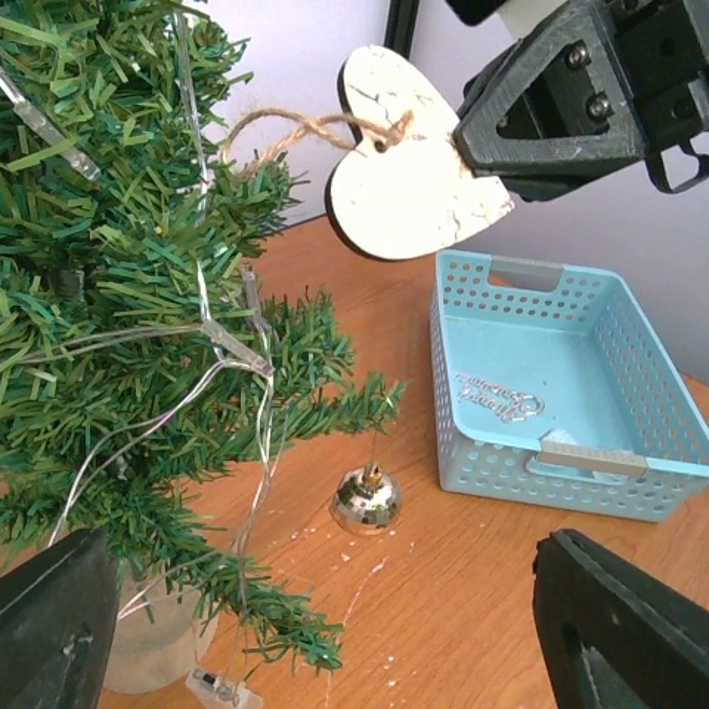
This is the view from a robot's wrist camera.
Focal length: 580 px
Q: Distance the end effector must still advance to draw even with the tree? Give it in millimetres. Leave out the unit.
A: 112
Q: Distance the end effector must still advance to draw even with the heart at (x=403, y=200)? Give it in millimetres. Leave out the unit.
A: 123
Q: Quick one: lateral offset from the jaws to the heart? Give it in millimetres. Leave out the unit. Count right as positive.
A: 25
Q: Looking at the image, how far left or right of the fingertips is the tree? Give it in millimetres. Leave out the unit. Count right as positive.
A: -93
